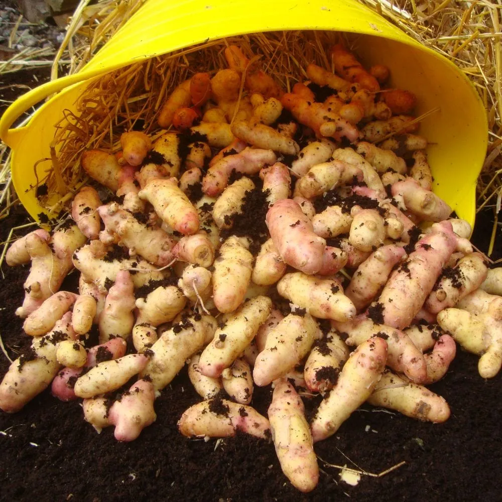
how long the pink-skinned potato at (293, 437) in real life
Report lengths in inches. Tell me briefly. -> Roughly 3.4 inches.
